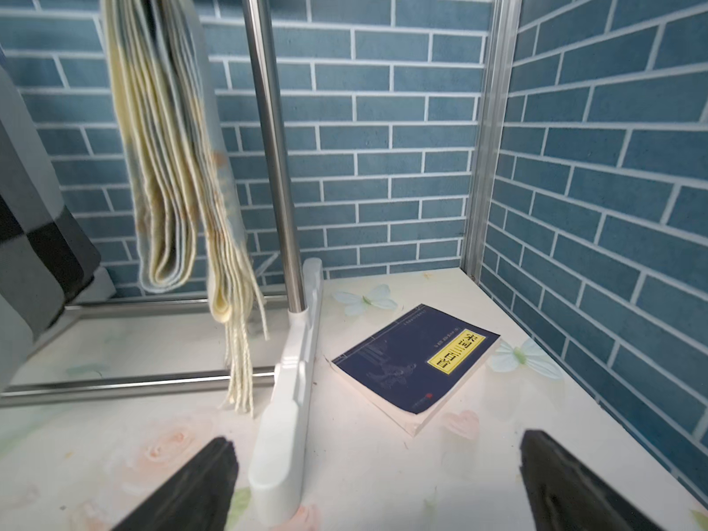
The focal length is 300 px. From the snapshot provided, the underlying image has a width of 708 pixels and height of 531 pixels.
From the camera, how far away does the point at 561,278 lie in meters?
0.436

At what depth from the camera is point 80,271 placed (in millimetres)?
390

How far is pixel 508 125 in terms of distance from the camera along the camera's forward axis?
0.525 meters

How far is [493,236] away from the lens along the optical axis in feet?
1.965

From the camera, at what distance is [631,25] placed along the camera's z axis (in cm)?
31.4

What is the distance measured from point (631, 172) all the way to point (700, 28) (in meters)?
0.120

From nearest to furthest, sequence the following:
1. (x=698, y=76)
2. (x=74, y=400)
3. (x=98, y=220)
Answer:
1. (x=698, y=76)
2. (x=74, y=400)
3. (x=98, y=220)

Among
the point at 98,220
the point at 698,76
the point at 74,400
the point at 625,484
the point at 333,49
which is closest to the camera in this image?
the point at 625,484

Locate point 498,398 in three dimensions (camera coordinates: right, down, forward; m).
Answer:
(0.161, 0.137, 0.315)

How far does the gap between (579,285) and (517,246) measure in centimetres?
14.5

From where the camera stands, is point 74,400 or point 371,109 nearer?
point 74,400

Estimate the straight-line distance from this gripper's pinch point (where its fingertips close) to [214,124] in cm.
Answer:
24.0

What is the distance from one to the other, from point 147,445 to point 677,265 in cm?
54.4

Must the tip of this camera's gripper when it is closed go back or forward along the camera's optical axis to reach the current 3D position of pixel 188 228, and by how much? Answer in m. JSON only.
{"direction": "forward", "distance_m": 0.159}

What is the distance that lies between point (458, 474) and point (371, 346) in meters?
0.176

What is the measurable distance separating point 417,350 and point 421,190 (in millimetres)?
291

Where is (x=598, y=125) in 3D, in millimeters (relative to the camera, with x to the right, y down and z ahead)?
(308, -163, 361)

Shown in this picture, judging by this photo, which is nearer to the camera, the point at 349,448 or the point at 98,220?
the point at 349,448

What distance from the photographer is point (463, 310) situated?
47.1 centimetres

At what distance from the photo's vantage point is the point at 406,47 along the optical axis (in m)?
0.467

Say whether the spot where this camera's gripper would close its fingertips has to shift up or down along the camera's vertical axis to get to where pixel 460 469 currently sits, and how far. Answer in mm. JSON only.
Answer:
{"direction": "down", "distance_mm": 113}

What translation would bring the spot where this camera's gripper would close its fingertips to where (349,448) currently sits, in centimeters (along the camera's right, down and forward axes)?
(-0.9, 10.5, 18.0)

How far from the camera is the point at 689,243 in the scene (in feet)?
0.877

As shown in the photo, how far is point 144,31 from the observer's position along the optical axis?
20.2cm

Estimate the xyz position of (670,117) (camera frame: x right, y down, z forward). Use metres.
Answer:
(0.312, -0.136, 0.279)

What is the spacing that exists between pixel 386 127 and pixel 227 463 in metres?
0.507

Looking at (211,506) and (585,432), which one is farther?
(585,432)
